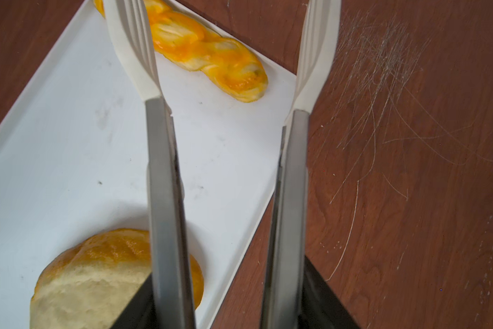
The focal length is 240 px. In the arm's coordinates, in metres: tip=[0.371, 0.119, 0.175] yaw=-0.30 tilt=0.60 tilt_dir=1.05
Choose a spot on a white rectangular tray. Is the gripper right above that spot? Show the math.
White rectangular tray: pixel (54, 182)
Spot straight below the gripper: (213, 206)
Error right in the image ≈ -0.158 m
Error up in the image ≈ 0.022 m
Image right, in the arm's axes = (cos(yaw), sin(yaw)) = (cos(-0.30), sin(-0.30)) = (0.955, -0.296)
Image up, in the arm's axes = (-sin(yaw), cos(yaw)) = (0.296, 0.955)
Move = error right × image right + error up × image up = -0.158 × (0.955, -0.296) + 0.022 × (0.296, 0.955) = (-0.144, 0.068) m
Goal = tip + move = (0.371, 0.119) + (-0.144, 0.068) = (0.227, 0.187) m
Distance to move = √((-0.144)² + 0.068²) = 0.159 m
Lined up (within 0.02 m)? 0.159 ≥ 0.02, so no
